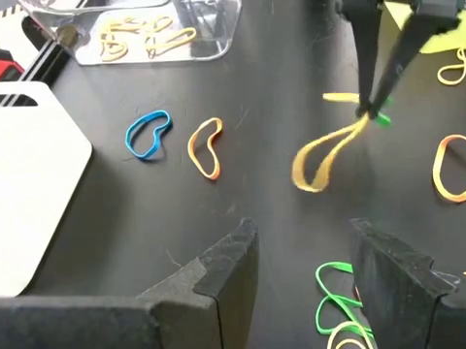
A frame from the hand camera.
How close are the fingertips to the strap at pixel (460, 198), distance-wise, in mm? A rough figure will do. Format: JSON
Answer: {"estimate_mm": 215}
